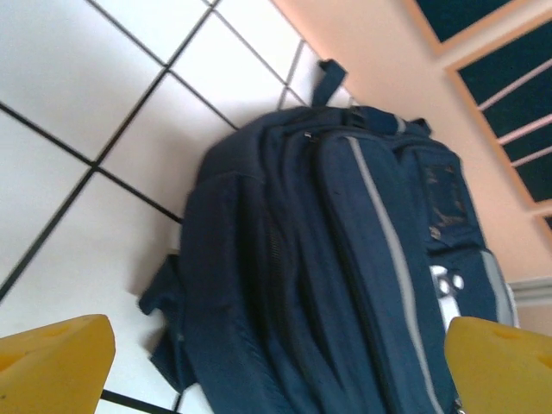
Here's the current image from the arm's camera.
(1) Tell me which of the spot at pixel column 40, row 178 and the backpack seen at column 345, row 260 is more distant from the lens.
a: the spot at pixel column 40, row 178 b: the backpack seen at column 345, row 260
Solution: b: the backpack seen at column 345, row 260
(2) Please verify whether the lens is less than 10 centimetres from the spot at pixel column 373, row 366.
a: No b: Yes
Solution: a: No
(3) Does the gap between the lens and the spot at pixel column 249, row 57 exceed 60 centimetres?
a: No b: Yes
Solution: a: No
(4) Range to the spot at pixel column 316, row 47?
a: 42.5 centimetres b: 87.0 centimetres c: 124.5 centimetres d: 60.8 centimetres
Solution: a: 42.5 centimetres
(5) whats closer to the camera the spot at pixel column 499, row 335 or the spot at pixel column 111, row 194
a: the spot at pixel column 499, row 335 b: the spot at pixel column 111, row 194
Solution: a: the spot at pixel column 499, row 335
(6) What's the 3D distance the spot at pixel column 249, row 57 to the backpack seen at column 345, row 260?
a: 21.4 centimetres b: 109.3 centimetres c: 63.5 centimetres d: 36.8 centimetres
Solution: a: 21.4 centimetres
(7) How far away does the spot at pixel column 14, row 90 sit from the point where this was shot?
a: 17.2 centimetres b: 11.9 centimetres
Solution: a: 17.2 centimetres
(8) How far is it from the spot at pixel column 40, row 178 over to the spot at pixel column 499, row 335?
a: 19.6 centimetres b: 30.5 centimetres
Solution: a: 19.6 centimetres
